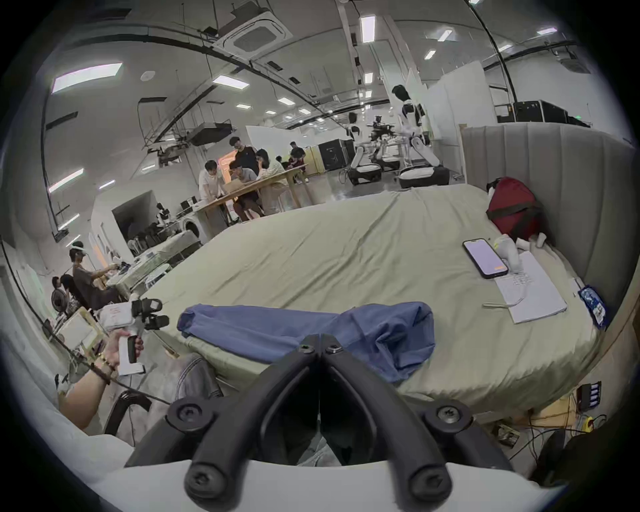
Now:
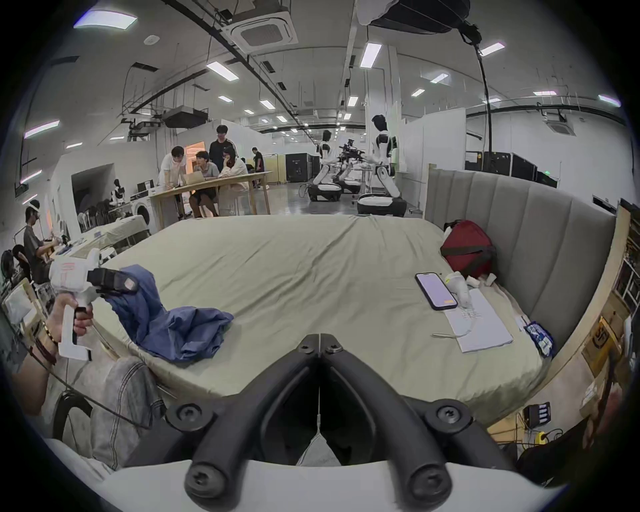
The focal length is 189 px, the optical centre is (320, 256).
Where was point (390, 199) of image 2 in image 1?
[431, 169]
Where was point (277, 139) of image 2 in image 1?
[306, 131]
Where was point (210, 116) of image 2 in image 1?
[234, 126]
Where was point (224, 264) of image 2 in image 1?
[273, 259]
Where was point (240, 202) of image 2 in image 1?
[283, 199]
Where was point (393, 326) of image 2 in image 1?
[441, 299]
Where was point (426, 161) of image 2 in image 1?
[456, 123]
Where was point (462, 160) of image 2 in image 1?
[493, 115]
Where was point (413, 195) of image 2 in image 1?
[454, 161]
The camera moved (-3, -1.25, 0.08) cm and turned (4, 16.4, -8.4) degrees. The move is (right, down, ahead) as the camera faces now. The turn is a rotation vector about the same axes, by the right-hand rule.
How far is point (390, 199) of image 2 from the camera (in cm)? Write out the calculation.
In image 1: (431, 169)
Lens distortion: too large to triangulate
Depth ≈ 245.8 cm
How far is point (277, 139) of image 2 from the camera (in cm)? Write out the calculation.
In image 1: (306, 131)
Lens distortion: too large to triangulate
Depth ≈ 695.0 cm
